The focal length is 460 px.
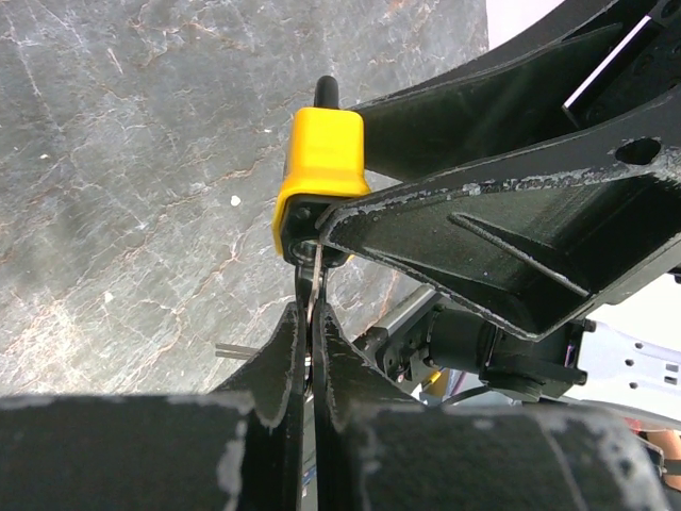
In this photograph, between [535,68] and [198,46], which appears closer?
[535,68]

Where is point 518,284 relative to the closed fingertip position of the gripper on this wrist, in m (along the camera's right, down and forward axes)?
(0.068, -0.009, 0.005)

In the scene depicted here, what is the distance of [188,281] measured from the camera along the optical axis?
267 mm

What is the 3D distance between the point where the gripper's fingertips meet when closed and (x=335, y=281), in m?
0.231

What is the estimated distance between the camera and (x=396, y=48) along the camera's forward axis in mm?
430

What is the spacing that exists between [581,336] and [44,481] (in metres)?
0.439

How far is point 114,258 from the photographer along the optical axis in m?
0.230

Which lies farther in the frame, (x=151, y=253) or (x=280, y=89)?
(x=280, y=89)

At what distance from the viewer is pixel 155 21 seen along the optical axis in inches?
9.42

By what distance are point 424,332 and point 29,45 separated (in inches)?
15.81

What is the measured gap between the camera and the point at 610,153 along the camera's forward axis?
4.56 inches

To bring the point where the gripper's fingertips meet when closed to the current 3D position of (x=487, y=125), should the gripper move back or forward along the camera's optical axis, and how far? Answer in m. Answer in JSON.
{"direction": "forward", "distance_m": 0.019}

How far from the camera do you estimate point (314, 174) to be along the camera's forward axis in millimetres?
132

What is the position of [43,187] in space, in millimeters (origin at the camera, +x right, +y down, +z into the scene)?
(-135, -31, 201)

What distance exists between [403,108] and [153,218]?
154 mm

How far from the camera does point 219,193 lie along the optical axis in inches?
11.02

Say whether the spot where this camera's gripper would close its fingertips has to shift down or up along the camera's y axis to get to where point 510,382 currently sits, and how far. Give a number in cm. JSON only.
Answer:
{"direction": "down", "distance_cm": 9.3}

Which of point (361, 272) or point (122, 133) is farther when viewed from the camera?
point (361, 272)

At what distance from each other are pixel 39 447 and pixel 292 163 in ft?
0.376

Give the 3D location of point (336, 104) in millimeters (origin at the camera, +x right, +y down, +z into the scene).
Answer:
(-1, -51, 157)

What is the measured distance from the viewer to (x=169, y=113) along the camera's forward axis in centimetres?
25.0

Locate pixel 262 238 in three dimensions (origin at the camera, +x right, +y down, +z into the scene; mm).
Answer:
(-53, -11, 311)

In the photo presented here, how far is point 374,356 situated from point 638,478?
0.401m

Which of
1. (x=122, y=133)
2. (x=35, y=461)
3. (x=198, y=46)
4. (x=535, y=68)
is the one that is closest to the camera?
(x=35, y=461)

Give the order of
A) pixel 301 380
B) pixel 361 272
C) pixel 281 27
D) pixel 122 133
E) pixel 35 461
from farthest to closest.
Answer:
pixel 361 272 > pixel 281 27 > pixel 122 133 > pixel 301 380 > pixel 35 461

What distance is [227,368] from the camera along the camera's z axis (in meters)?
0.294

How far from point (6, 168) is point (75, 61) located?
60 millimetres
